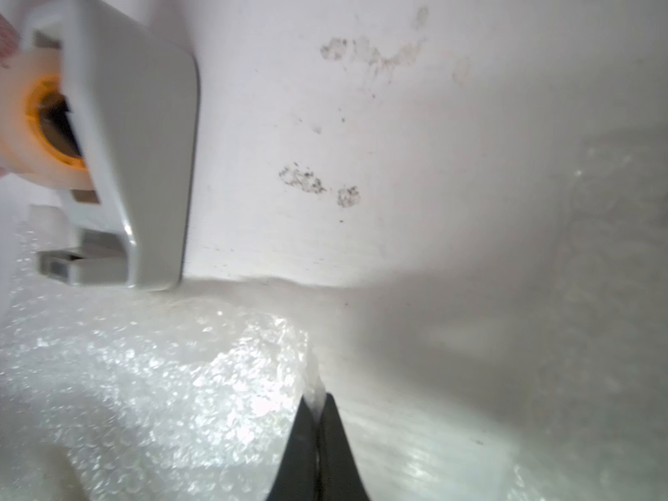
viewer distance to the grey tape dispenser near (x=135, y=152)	11.4 centimeters
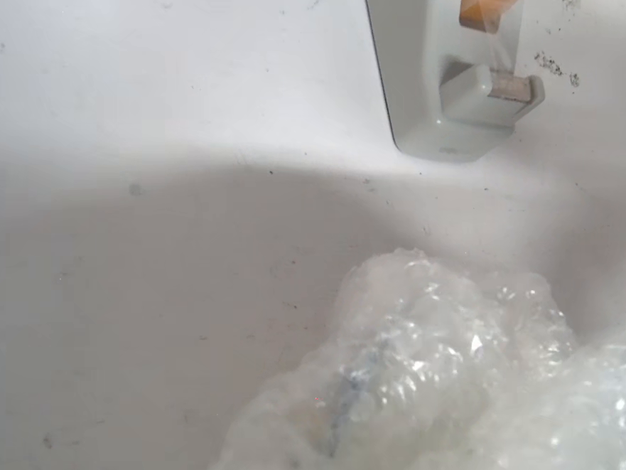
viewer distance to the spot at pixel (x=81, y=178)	14.7 centimeters
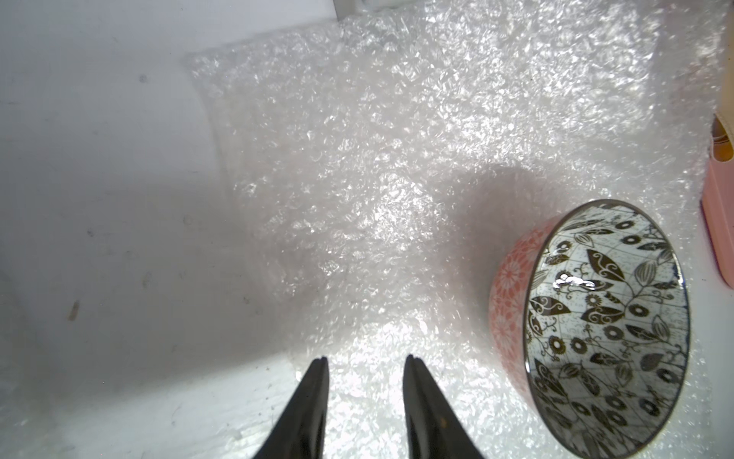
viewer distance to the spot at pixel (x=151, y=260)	12.0 centimeters
